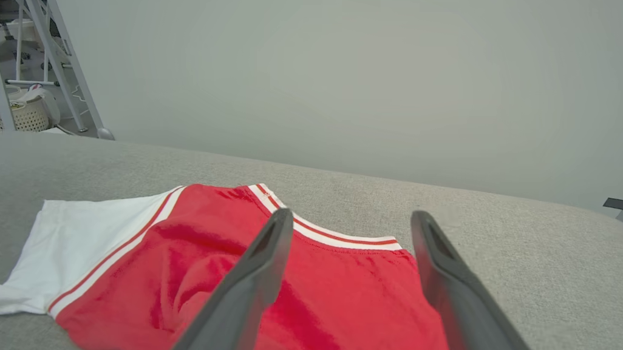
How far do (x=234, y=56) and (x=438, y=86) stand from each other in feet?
1.16

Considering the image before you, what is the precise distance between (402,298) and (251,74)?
0.47 m

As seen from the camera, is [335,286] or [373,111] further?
[373,111]

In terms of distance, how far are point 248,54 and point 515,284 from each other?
20.25 inches

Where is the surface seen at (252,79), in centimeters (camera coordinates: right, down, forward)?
(-10.5, -17.2, 56.2)

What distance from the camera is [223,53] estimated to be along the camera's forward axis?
21.90 inches

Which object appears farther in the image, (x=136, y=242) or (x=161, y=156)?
(x=161, y=156)

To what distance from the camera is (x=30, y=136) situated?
0.47 m

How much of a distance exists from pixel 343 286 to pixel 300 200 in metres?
0.12

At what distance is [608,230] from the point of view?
301 millimetres

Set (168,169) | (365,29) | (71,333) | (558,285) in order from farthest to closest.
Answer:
(365,29) → (168,169) → (558,285) → (71,333)

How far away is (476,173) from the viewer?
50.1 centimetres

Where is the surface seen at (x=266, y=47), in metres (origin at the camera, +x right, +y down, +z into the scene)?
(-0.075, -0.215, 0.523)

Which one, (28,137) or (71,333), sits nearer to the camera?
(71,333)

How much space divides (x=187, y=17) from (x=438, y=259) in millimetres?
604

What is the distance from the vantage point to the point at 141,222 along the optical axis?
27.4 cm

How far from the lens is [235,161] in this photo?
0.40 meters

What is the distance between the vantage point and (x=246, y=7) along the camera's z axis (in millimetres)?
501

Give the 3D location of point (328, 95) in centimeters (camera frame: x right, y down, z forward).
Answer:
(3.0, -13.8, 52.7)

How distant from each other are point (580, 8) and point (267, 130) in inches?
20.22

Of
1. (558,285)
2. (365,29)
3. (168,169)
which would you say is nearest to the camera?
(558,285)

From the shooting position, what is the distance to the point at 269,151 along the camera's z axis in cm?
63.0

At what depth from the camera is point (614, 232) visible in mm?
298
